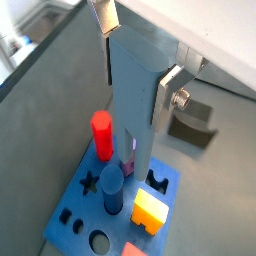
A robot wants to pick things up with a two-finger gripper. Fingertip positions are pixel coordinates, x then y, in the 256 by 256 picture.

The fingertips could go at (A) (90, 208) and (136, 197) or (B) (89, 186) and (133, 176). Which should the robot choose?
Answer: B

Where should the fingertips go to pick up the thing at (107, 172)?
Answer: [[95, 191], [128, 184]]

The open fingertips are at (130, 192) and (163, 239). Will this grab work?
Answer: Yes

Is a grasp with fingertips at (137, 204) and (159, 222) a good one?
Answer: No

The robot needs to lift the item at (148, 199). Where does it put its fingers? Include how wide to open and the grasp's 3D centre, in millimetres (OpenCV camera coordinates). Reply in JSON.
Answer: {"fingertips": [[147, 184], [149, 241]], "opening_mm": 73, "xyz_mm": [41, 108, 273]}

